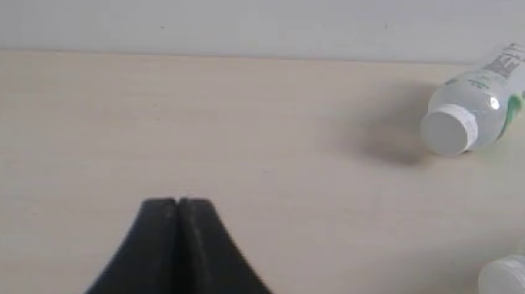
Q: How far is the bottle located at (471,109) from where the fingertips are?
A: 17.6 inches
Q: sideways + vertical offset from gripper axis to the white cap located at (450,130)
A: 8.6 inches to the right / 5.4 inches down
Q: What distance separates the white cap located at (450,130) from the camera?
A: 19.3 inches
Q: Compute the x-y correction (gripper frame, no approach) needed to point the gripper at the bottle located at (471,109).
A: 9.4 inches to the right / 4.9 inches down
